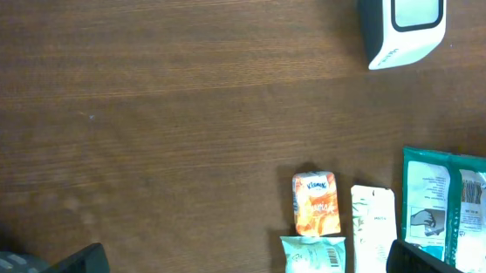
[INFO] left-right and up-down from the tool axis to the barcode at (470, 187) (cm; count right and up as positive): 31.0, -13.8
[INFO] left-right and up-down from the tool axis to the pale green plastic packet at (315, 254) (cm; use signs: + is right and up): 8.0, -18.5
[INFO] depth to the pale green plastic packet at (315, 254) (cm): 34.4
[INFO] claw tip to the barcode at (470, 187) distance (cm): 43.1
